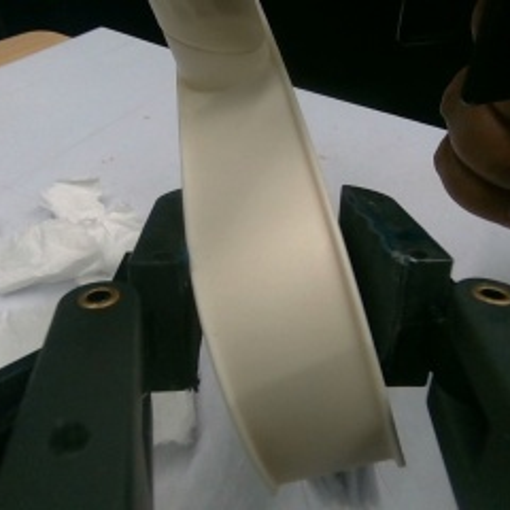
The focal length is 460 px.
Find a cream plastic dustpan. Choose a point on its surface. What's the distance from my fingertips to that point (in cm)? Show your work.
Where the fingertips would meet: pixel (267, 235), depth ≈ 10.8 cm
Cream plastic dustpan: pixel (281, 317), depth ≈ 7.9 cm
Ahead = object depth - fingertip depth = 7.9 - 10.8 = -2.9 cm
Right of the fingertips ≈ 0.1 cm
Down from the fingertips ≈ 1.5 cm
Straight-line distance = sqrt(ahead^2 + right^2 + down^2) = sqrt((-2.9)^2 + 0.1^2 + 1.5^2) = 3.3 cm
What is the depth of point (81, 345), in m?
0.067
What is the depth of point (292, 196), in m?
0.089
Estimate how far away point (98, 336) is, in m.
0.069
